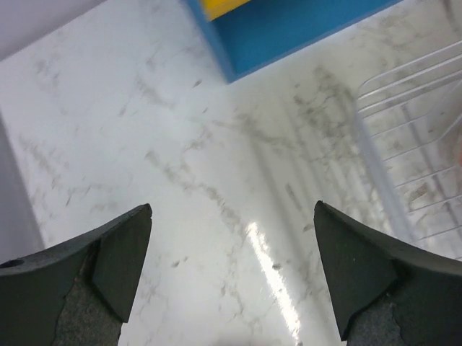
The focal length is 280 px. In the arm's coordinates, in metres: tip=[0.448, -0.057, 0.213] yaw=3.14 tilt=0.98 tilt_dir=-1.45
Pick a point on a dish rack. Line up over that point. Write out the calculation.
Dish rack: at (408, 114)
Where the gripper would land: (265, 202)
Gap right in the image ≈ 0.165 m
Gap up in the image ≈ 0.098 m
Image right, in the arm's axes = (cos(yaw), sin(yaw)) = (cos(3.14), sin(3.14)) = (-1.000, 0.002)
Image up, in the arm's axes = (-sin(yaw), cos(yaw)) = (-0.002, -1.000)
Move = gap right × image right + gap up × image up = 0.165 × (-1.000, 0.002) + 0.098 × (-0.002, -1.000) = (-0.165, -0.098) m
Goal = tip + move = (0.448, -0.057) + (-0.165, -0.098) = (0.283, -0.155) m
Distance to move = √((-0.165)² + (-0.098)²) = 0.192 m
Lined up before moving (within 0.02 m)? 0.192 ≥ 0.02, so no
